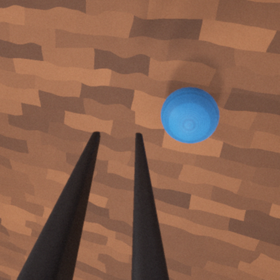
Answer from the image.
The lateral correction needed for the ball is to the right.
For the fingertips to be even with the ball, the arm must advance 1.9 centimeters.
